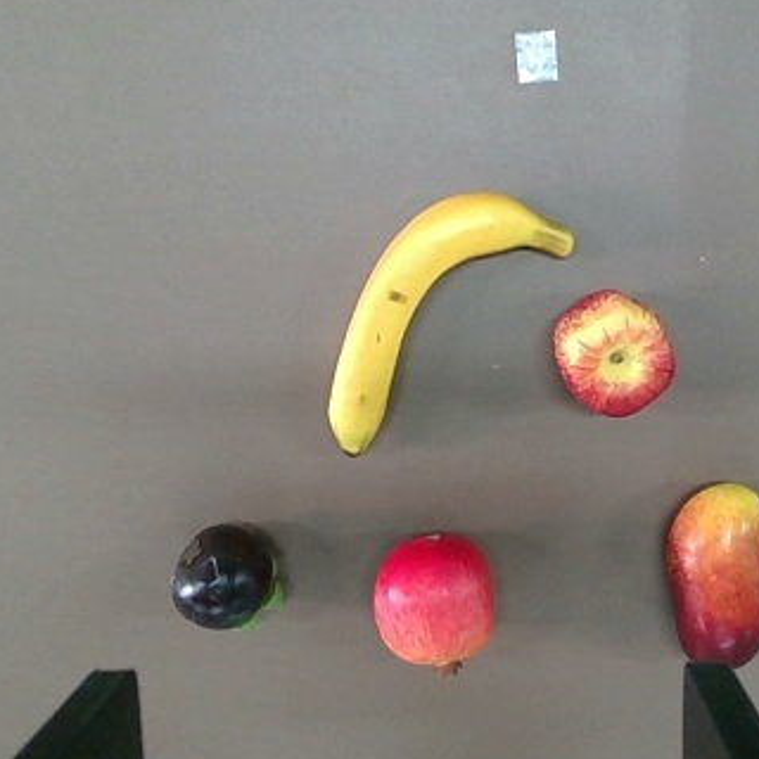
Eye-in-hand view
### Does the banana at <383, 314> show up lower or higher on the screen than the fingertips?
higher

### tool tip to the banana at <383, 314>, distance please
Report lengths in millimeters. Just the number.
385

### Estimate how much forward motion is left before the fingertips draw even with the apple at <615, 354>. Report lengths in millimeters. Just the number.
363

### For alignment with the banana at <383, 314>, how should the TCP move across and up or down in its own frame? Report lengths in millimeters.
45 left; 43 up

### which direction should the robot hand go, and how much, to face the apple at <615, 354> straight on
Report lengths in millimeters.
88 right; 21 up

